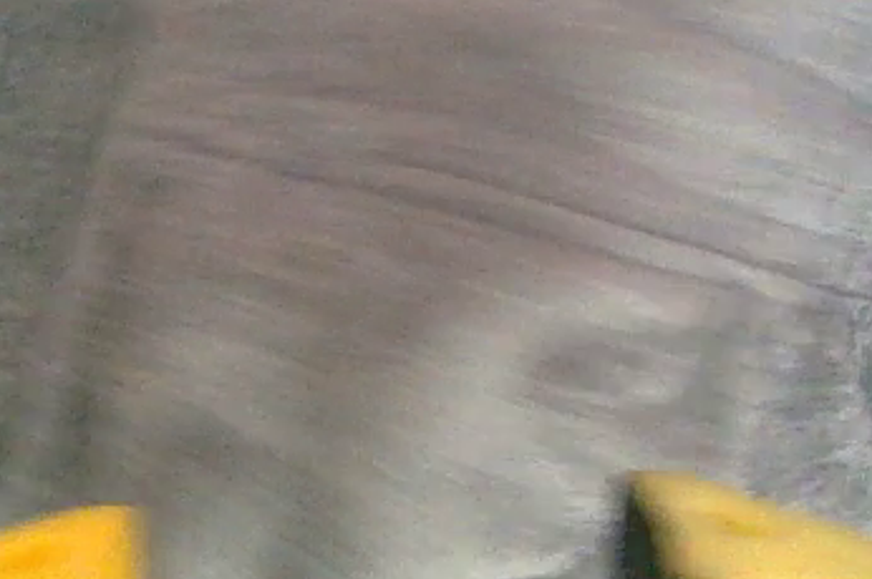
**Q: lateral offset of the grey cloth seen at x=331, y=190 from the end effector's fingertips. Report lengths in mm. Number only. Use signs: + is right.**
-8

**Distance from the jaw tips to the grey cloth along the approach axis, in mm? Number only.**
101

